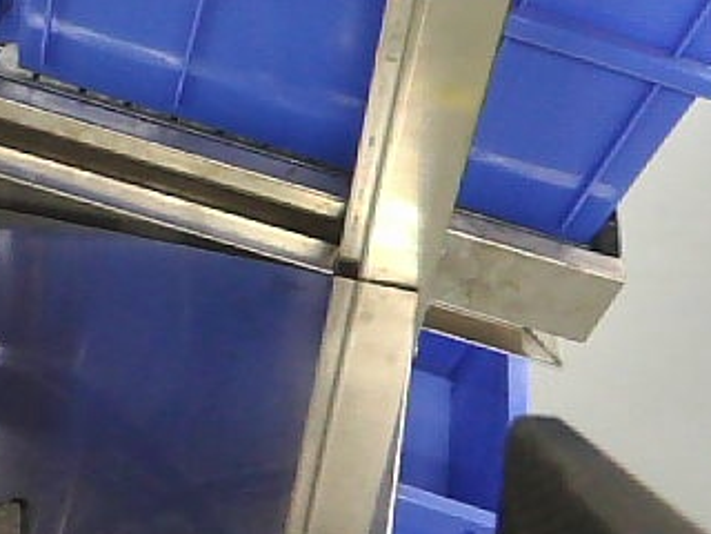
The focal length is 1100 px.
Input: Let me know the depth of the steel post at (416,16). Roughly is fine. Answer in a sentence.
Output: The distance from the camera to the steel post at (416,16) is 60 cm.
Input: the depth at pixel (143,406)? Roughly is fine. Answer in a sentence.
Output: From the lens, pixel (143,406) is about 63 cm away.
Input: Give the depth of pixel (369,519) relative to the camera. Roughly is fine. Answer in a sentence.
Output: Pixel (369,519) is at a depth of 60 cm.
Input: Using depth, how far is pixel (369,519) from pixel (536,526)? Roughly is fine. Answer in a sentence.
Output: The straight-line distance between pixel (369,519) and pixel (536,526) is 50 cm.
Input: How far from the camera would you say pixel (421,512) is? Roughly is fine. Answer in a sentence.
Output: Seen from the camera, pixel (421,512) lies at a depth of 113 cm.
